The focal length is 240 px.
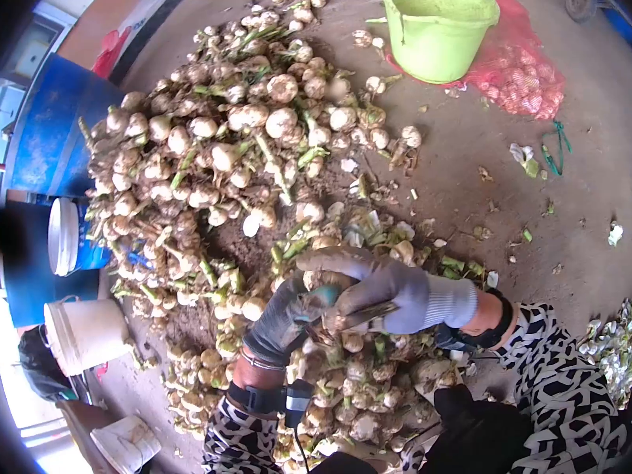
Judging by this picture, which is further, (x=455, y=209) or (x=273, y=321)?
(x=455, y=209)

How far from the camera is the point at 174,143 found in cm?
37.8

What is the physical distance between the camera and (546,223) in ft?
1.369

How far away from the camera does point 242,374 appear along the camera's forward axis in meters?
0.260

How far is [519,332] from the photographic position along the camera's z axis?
200 mm

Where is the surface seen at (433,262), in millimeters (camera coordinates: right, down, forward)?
(252, 56, 479)

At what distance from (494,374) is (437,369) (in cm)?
23.4

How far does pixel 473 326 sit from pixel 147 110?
648 mm

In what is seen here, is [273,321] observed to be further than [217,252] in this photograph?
No

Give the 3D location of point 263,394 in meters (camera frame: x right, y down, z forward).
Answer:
(-0.069, 0.199, 0.256)

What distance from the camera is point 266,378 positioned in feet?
0.876

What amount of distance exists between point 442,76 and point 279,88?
1.303 feet

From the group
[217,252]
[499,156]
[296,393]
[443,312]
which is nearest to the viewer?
[443,312]

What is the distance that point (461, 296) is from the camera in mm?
213

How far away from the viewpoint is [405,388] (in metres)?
0.422

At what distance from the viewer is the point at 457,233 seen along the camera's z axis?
0.480m

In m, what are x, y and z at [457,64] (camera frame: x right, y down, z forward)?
(0.329, -0.409, 0.394)

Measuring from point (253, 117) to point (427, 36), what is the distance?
1.273ft

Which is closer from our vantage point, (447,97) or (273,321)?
(273,321)

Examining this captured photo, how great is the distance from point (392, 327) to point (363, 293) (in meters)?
0.047

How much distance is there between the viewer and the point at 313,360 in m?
0.334

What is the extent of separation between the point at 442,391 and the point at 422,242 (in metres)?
0.351

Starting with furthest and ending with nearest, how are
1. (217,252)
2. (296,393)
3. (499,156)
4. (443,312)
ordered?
(217,252), (499,156), (296,393), (443,312)
